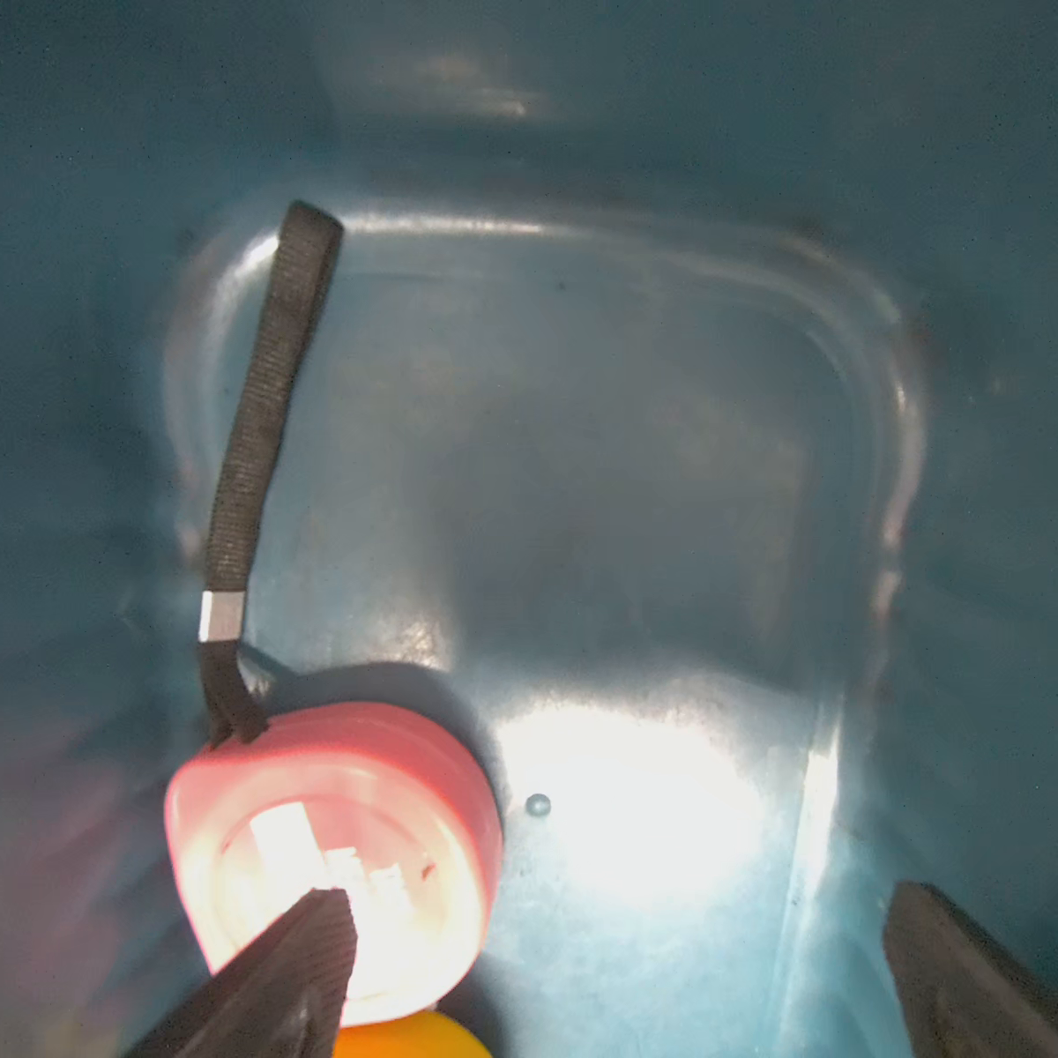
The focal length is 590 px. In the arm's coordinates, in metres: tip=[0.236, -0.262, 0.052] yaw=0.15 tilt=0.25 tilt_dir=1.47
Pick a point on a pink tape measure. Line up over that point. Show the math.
Pink tape measure: at (334, 825)
Going straight down, the gripper lands at: (565, 746)
Gap right in the picture ≈ -0.050 m
Gap up in the picture ≈ -0.011 m
Picture right, in the arm's axes = (cos(yaw), sin(yaw)) = (cos(0.15), sin(0.15)) = (0.989, 0.149)
Picture up, in the arm's axes = (-sin(yaw), cos(yaw)) = (-0.149, 0.989)
Move = gap right * picture right + gap up * picture up = -0.050 * (0.989, 0.149) + (-0.011) * (-0.149, 0.989) = (-0.048, -0.018) m
Goal = tip + move = (0.236, -0.262) + (-0.048, -0.018) = (0.188, -0.280) m
Length of the move = sqrt((-0.048)^2 + (-0.018)^2) = 0.051 m
Lined up before the move (within 0.02 m)? 0.051 >= 0.02, so no
